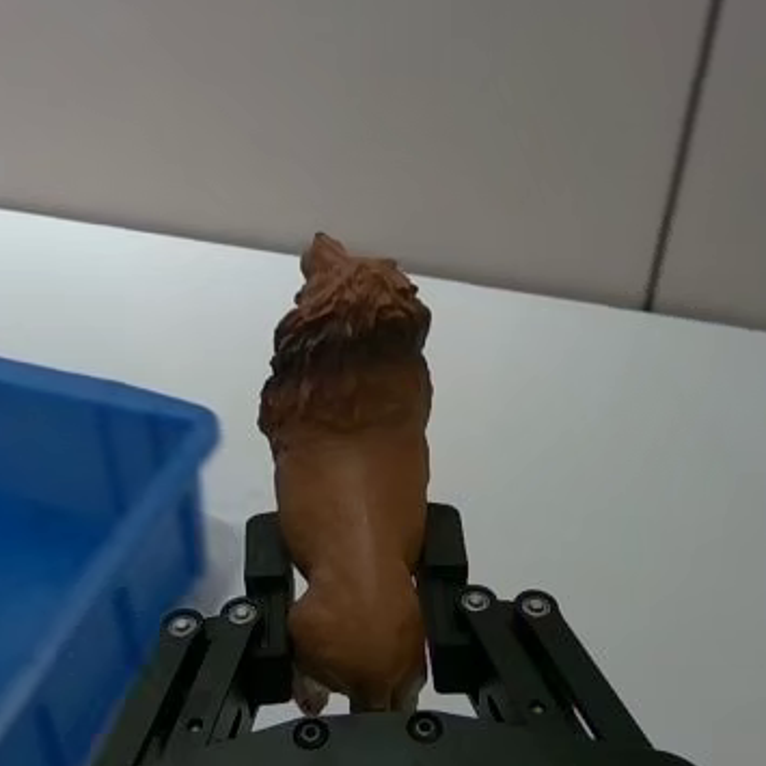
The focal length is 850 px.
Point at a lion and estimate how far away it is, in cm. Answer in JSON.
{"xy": [348, 452], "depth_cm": 15.6}
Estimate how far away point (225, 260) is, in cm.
56.9
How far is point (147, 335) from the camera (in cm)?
49.7
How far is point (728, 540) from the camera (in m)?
0.37
